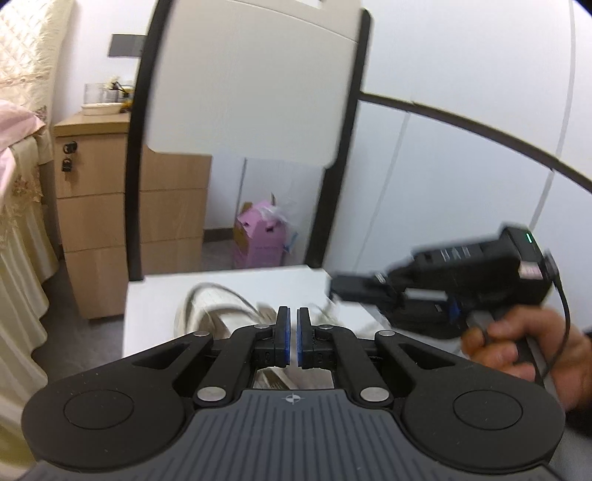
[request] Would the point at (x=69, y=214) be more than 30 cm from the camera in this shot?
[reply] yes
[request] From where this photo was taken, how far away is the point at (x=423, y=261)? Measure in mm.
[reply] 172
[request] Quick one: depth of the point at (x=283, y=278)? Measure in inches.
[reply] 17.9
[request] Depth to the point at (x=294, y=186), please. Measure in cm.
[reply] 91.8
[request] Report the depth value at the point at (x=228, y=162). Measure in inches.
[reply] 45.3
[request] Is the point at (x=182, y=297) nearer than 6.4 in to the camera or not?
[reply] no
